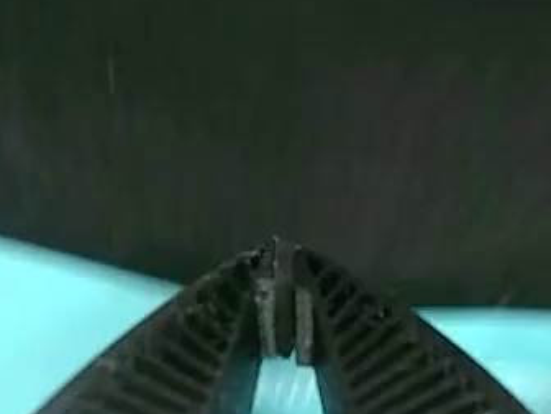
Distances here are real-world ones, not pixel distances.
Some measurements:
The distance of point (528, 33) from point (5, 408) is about 5.4 inches.
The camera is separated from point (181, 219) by 6.3 inches.
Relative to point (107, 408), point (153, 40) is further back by 2.7 inches.
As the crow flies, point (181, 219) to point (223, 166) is 0.6 inches.
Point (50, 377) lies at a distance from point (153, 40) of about 2.9 inches.
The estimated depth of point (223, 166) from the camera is 6.4 inches.
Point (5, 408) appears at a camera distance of 6.1 inches.
